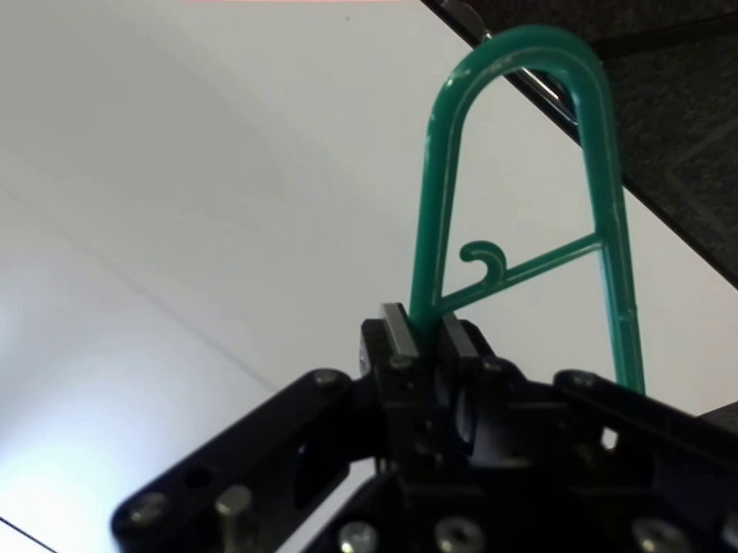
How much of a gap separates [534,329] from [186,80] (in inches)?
15.32

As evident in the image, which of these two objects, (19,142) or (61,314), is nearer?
(19,142)

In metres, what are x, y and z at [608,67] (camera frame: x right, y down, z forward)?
(0.454, -0.400, 1.063)

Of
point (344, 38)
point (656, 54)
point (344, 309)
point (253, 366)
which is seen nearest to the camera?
point (344, 38)

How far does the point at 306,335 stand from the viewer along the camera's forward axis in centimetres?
59.2

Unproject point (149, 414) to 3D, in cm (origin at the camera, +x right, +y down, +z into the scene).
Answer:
(-33.3, 21.0, 76.8)

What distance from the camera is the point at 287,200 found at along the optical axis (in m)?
0.492

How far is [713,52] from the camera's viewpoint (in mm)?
1015

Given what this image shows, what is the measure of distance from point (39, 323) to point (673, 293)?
2.475ft

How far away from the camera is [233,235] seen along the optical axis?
0.532 m

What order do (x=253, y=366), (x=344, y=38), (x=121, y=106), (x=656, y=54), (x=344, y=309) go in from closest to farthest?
(x=344, y=38) → (x=121, y=106) → (x=344, y=309) → (x=253, y=366) → (x=656, y=54)

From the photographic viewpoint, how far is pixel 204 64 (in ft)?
1.413

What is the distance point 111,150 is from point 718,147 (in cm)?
111.7

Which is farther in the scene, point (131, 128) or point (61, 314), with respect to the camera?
point (61, 314)

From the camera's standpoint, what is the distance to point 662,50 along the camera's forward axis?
103.0cm

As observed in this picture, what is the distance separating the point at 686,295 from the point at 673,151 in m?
0.795

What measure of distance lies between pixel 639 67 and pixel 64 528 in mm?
1547

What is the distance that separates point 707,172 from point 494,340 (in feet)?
2.824

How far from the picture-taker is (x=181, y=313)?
62.0cm

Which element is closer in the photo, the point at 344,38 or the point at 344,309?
the point at 344,38

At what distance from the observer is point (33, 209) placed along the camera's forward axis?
57.3cm

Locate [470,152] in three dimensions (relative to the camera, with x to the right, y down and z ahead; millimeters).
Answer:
(79, -99, 428)

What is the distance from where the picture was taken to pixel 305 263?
532 mm
